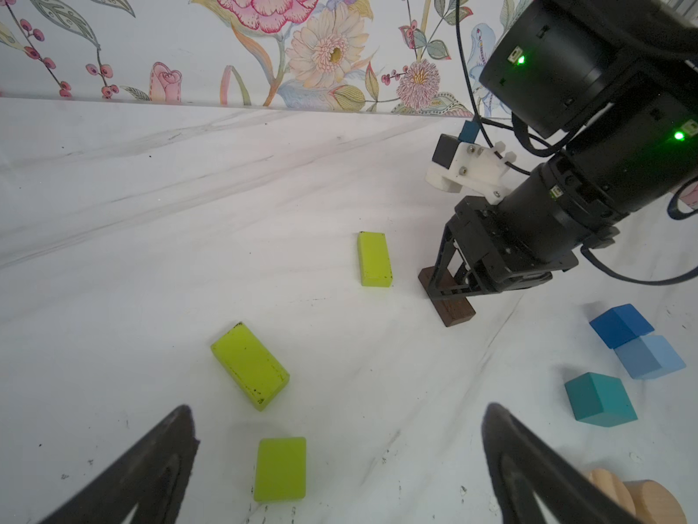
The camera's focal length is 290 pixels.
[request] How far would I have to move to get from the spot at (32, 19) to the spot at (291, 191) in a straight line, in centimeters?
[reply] Close to 40.7 centimeters.
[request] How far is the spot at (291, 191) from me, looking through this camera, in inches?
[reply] I'd estimate 14.7 inches.
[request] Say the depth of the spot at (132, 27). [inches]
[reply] The camera is 15.8 inches from the spot at (132, 27).
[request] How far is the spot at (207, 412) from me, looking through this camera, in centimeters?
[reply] Approximately 21.6 centimeters.
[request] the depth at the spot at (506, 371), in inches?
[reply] I'd estimate 11.1 inches.
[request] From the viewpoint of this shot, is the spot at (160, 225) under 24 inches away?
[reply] yep
